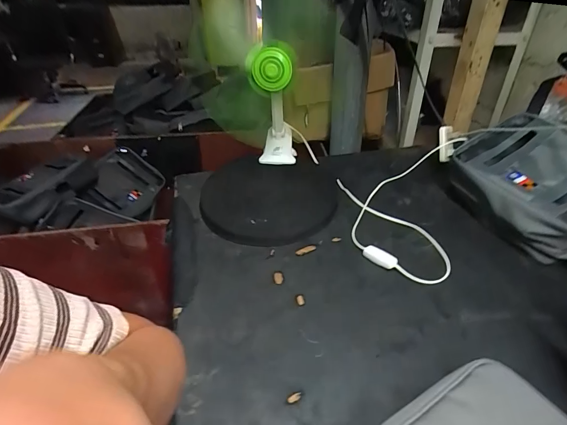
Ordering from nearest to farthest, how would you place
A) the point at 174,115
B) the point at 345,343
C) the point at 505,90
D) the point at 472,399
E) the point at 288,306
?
the point at 472,399 < the point at 345,343 < the point at 288,306 < the point at 505,90 < the point at 174,115

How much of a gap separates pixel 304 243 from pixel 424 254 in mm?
214

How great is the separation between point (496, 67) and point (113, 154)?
148.0 centimetres

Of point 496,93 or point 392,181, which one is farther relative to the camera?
point 496,93

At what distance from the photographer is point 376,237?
24.28 inches

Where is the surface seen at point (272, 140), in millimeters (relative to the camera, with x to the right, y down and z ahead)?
(-24, -169, 801)

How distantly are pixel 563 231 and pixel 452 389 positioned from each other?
372mm

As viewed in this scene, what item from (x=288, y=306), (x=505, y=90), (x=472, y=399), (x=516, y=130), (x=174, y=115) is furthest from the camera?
(x=174, y=115)

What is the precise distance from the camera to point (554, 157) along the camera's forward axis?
605mm

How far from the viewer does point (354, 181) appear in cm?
77.2

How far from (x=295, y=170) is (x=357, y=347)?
436 mm

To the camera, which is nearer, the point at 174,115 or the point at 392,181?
the point at 392,181

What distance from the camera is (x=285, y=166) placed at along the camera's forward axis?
0.786m

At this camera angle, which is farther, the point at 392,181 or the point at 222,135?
the point at 222,135

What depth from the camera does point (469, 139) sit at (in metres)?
0.680

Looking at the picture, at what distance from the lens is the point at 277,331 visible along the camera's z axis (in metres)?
0.467

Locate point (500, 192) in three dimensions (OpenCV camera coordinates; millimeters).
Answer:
(381, -35, 570)

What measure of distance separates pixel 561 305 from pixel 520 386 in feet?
0.767

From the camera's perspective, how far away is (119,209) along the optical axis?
1238 mm

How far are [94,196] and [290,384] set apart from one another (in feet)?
3.601

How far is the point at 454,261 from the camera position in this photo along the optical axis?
0.570m

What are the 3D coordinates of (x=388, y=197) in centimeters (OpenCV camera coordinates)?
(22.4, -3.1, 71.0)

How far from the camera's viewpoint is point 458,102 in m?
1.042
